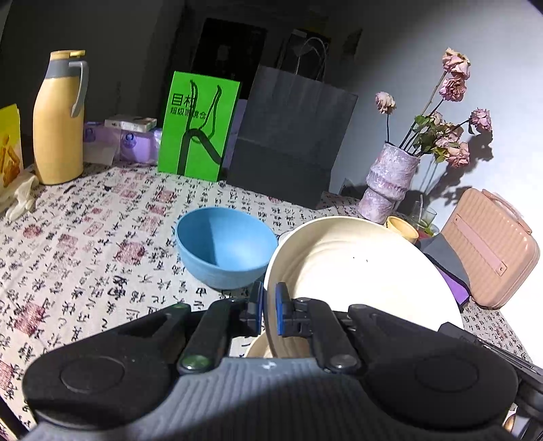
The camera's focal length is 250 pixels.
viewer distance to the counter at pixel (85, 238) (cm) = 34.9
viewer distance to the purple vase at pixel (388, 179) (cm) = 67.7
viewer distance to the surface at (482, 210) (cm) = 53.0
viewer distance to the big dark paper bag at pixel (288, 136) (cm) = 60.7
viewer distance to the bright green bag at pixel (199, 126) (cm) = 59.2
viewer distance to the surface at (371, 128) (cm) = 154.0
